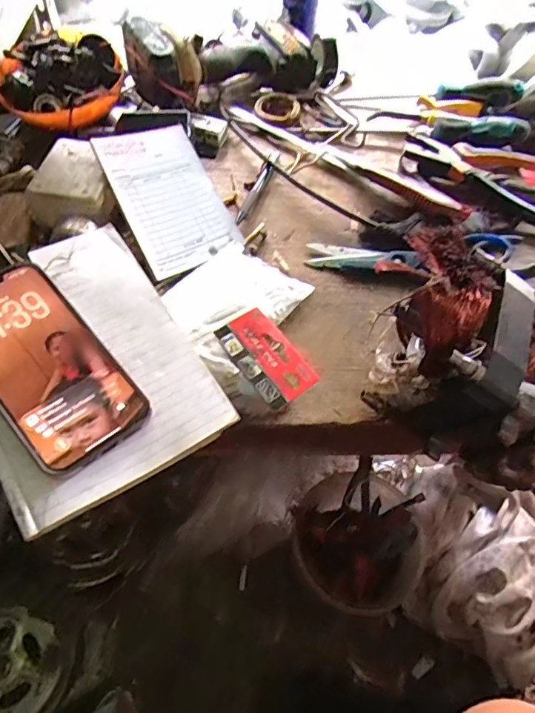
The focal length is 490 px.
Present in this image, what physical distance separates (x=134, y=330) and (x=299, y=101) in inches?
15.82

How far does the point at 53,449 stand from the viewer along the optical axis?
313mm

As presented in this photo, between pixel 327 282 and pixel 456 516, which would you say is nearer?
pixel 327 282

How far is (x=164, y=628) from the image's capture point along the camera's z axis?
2.051ft

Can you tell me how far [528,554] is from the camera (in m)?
0.570

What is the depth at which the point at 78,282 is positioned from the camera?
38.6 cm

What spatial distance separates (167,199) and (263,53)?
0.275 m

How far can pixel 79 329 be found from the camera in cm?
35.6

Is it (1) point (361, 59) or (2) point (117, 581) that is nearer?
(2) point (117, 581)

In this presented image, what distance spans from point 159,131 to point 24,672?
1.847 ft

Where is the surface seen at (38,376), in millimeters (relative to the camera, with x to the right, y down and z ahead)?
(-156, 13, 335)

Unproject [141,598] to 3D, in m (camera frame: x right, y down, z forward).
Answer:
(-0.162, 0.313, 0.633)

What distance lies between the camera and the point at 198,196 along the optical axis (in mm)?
498

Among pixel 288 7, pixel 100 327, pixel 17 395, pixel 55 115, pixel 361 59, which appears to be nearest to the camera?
pixel 17 395

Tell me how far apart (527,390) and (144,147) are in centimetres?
40.5

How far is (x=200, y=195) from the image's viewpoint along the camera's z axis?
1.637 ft

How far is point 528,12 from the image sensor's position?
86.9 centimetres

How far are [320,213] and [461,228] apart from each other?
146mm

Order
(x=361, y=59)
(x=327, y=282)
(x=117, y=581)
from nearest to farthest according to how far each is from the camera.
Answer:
(x=327, y=282) < (x=117, y=581) < (x=361, y=59)

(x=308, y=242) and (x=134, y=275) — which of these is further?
(x=308, y=242)

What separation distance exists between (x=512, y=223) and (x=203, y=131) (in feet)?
1.192

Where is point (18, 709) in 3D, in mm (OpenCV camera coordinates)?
(-246, 349, 484)

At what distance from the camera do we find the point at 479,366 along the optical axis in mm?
304
